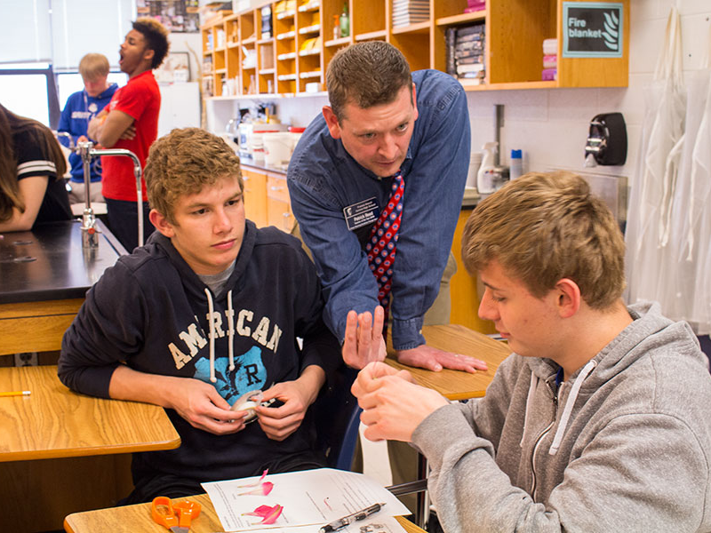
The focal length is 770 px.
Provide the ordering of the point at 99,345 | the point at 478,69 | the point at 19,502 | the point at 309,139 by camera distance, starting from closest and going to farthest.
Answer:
the point at 99,345 → the point at 309,139 → the point at 19,502 → the point at 478,69

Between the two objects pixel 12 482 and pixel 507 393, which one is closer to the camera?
pixel 507 393

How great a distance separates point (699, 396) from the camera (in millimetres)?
920

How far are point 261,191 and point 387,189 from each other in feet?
14.5

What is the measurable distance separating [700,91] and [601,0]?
672 mm

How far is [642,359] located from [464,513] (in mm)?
297

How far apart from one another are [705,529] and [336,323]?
2.94ft

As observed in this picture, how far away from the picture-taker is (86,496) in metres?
2.29

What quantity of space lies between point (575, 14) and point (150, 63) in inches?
85.1

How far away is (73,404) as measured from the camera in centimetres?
154

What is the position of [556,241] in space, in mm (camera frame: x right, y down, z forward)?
(254, -32, 973)

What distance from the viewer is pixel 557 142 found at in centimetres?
360

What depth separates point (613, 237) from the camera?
3.28 ft

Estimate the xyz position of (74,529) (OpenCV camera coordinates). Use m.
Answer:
(-0.40, 0.38, 1.10)

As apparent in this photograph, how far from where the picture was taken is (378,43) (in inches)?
65.5

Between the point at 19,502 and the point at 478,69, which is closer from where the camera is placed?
the point at 19,502

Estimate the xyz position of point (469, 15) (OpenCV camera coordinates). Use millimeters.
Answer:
(532, -1171, 3589)

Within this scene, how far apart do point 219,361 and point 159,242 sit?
290mm

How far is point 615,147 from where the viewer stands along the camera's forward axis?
3.13 metres

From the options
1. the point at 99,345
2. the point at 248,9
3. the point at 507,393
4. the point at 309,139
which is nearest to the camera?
the point at 507,393

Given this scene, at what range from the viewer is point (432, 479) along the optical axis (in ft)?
3.33

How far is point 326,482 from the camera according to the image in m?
1.27

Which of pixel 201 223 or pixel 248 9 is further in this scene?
pixel 248 9
